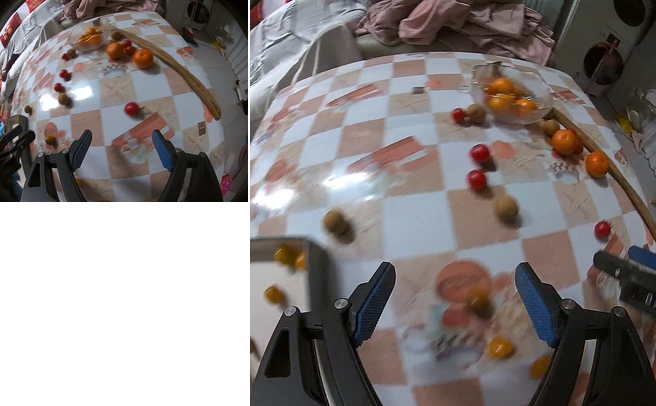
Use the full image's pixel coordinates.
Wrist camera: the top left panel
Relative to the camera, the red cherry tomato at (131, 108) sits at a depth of 142 millimetres.
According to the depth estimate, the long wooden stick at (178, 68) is 158 millimetres from the camera.
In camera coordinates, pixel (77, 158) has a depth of 66 millimetres.
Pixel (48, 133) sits 166 millimetres from the camera.
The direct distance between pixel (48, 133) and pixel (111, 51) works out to 228 millimetres.
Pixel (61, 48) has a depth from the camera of 246 millimetres.
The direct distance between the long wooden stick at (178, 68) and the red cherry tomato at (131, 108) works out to 128 millimetres.
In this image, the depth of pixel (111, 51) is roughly 171 millimetres.
